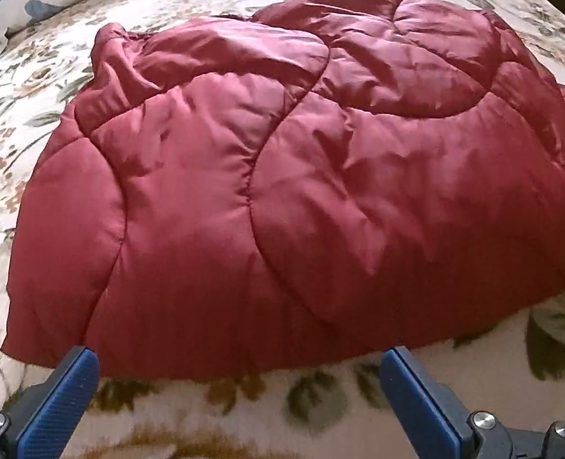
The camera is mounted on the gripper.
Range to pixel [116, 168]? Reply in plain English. 16.2 centimetres.
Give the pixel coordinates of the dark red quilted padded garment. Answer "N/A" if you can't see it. [309, 179]
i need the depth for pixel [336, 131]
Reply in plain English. Maybe 16.1 centimetres.
